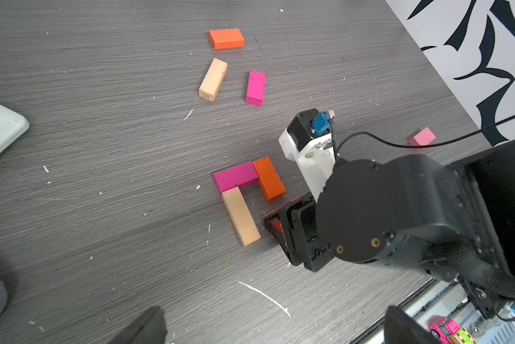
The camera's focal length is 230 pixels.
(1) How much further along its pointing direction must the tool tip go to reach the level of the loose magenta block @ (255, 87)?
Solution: Depth-wise, along the approach, the loose magenta block @ (255, 87) lies in front of the fingers by 368mm.
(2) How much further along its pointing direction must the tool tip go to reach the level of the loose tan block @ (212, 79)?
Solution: Depth-wise, along the approach, the loose tan block @ (212, 79) lies in front of the fingers by 352mm.
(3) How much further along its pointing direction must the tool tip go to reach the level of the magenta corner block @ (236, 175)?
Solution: Depth-wise, along the approach, the magenta corner block @ (236, 175) lies in front of the fingers by 239mm.
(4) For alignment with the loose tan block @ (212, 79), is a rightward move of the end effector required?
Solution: No.
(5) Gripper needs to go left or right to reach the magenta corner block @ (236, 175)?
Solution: The side of the gripper that the magenta corner block @ (236, 175) is on is the left.
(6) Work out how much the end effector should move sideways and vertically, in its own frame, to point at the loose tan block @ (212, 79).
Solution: The alignment correction needed for the loose tan block @ (212, 79) in the gripper's own frame is 92mm left and 75mm up.
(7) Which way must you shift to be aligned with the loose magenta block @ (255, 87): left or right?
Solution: The loose magenta block @ (255, 87) is positioned to the gripper's left.
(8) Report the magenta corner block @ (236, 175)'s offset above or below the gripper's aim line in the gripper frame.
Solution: The up/down offset of the magenta corner block @ (236, 175) from the tool axis, in gripper coordinates, is 39mm down.
